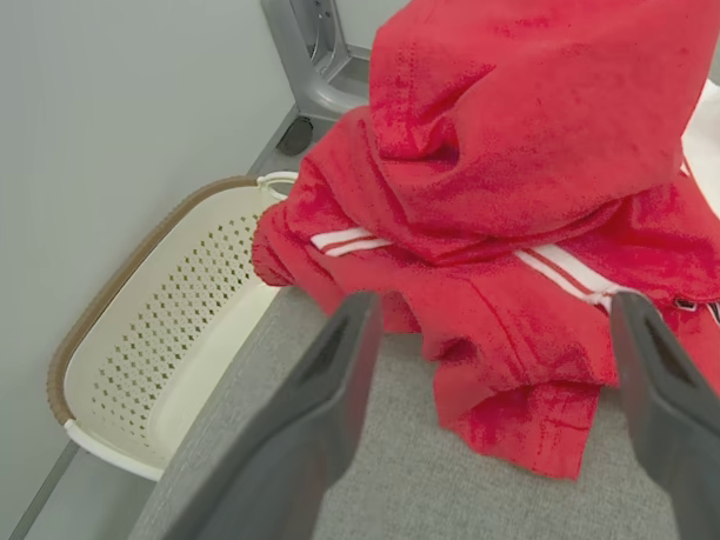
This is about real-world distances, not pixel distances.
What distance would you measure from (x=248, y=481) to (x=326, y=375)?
2.0 cm

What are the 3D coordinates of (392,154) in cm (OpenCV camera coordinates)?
(1.4, -4.8, 24.0)

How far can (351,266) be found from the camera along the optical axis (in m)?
0.25

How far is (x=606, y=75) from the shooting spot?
19.2cm

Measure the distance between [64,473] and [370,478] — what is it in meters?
0.47

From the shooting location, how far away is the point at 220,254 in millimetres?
668

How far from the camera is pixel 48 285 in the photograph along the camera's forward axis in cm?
54.4

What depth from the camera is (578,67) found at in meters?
0.19

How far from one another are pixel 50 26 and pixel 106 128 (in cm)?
9.8

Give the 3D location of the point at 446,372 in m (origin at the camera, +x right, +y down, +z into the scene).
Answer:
(0.034, 0.040, 0.224)

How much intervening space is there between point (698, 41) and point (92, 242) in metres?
0.54

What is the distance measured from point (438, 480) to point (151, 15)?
53.0 cm

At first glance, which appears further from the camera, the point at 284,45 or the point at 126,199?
the point at 284,45

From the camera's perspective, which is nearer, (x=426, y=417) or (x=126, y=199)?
(x=426, y=417)

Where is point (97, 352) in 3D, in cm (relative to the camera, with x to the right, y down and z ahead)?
(-23.6, 7.6, 57.7)

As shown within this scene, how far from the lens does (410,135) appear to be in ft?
0.78

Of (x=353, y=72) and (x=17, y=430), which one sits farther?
(x=353, y=72)

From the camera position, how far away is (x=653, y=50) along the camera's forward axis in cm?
18.9

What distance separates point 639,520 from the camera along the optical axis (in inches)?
8.18

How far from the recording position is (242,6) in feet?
2.34

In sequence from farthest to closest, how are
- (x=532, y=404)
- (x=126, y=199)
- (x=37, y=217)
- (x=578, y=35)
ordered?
(x=126, y=199) > (x=37, y=217) > (x=532, y=404) > (x=578, y=35)

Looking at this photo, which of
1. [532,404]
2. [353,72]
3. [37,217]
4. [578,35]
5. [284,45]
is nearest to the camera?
[578,35]

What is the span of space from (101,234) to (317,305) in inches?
14.10
